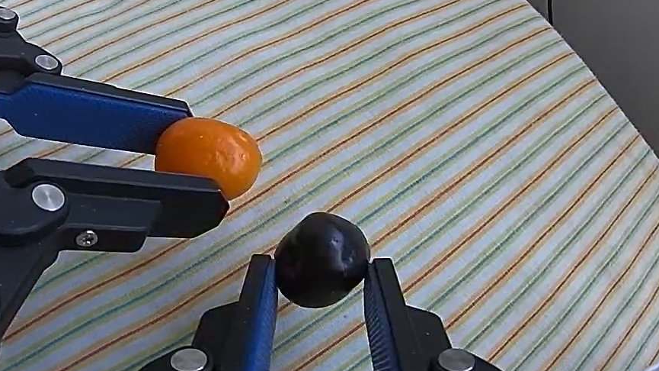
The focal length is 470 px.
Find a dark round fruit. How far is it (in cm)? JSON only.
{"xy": [322, 257], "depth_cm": 11.0}
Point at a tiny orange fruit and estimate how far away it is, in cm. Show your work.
Position in the image: (204, 147)
Endpoints: (161, 134), (258, 173)
Span in pixels = √((258 - 161)² + (173 - 134)²) = 105 px
Real span ≈ 2.9 cm
Depth = focal length · real span / span in pixels = 470 · 2.9 / 105 = 13.0 cm
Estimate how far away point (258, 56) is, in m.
0.191
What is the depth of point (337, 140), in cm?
17.5
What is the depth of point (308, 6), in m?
0.208
